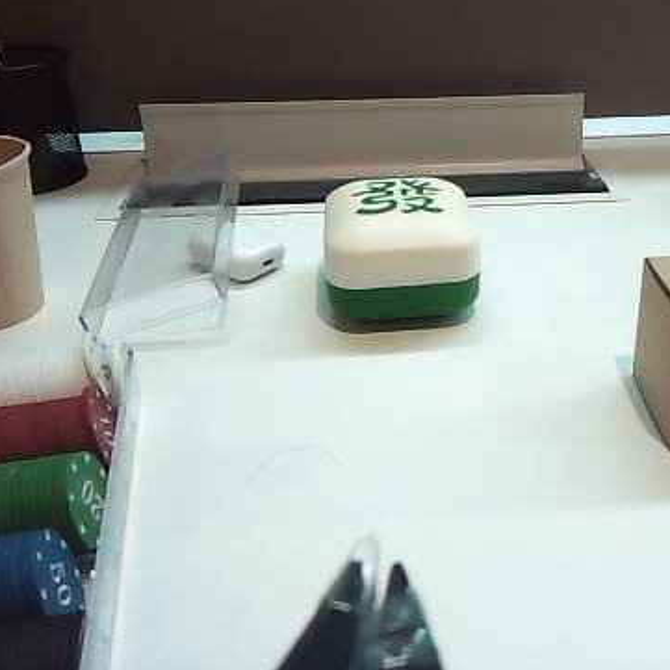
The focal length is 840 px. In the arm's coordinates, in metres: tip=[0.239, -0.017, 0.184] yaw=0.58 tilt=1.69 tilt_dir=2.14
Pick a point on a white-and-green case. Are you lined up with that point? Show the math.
White-and-green case: pixel (398, 249)
Spot straight below the gripper: below the picture
Gap right in the picture ≈ -0.028 m
Gap up in the picture ≈ 0.348 m
Picture right, in the arm's axes = (cos(yaw), sin(yaw)) = (cos(0.58), sin(0.58)) = (0.836, 0.548)
Picture up, in the arm's axes = (-sin(yaw), cos(yaw)) = (-0.548, 0.836)
Move = gap right × picture right + gap up × picture up = -0.028 × (0.836, 0.548) + 0.348 × (-0.548, 0.836) = (-0.214, 0.276) m
New position = tip + move = (0.239, -0.017) + (-0.214, 0.276) = (0.025, 0.259) m
Length of the move = √((-0.214)² + 0.276²) = 0.349 m
Lined up (within 0.02 m)? 0.349 ≥ 0.02, so no
